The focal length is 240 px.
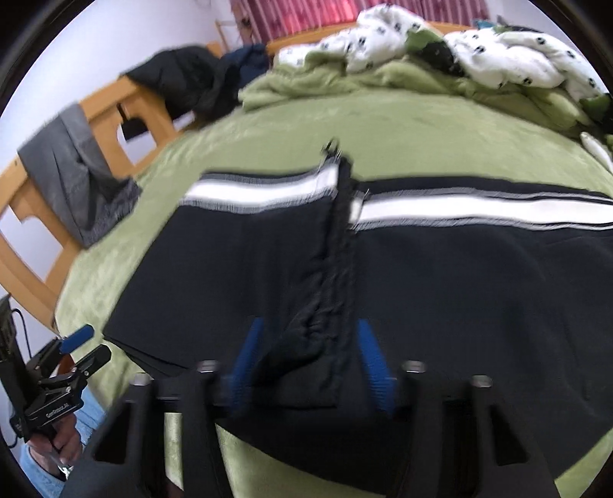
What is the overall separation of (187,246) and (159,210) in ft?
0.831

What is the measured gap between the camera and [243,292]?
173 millimetres

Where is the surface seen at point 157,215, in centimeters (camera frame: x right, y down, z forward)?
(-28.8, -8.5, 36.9)

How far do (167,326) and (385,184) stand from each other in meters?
0.242

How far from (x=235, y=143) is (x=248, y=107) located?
1.121 ft

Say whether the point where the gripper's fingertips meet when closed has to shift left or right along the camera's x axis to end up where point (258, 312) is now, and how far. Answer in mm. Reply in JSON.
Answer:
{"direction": "left", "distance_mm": 39}

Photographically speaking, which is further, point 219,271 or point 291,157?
point 291,157

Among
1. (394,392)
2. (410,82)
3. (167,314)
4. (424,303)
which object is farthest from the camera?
(410,82)

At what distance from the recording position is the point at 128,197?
0.490 metres

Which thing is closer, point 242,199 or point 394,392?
point 394,392

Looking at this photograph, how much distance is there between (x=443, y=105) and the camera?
15.63 inches

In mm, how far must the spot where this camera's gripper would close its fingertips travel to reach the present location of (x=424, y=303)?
76

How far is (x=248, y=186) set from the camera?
9.61 inches

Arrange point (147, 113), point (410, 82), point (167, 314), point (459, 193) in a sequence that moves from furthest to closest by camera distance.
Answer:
point (147, 113)
point (410, 82)
point (459, 193)
point (167, 314)

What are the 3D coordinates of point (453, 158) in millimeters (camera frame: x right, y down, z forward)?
(194, -140, 257)

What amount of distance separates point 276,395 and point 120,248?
0.426 m

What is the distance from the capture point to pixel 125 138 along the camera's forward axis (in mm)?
536

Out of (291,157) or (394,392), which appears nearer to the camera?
(394,392)

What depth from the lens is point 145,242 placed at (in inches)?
12.56

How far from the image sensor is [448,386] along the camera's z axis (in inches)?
2.39

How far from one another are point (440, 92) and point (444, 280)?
24.42 inches

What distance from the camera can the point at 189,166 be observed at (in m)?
0.494

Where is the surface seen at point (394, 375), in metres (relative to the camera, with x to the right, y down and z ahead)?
(0.030, 0.041, 0.073)

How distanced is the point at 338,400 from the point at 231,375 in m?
0.065

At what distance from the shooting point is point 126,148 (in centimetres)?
55.1

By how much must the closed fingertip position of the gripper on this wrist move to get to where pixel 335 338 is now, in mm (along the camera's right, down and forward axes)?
(14, 10, 7)

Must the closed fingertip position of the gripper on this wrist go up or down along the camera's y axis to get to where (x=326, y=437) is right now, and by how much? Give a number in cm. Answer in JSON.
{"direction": "down", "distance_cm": 5.4}
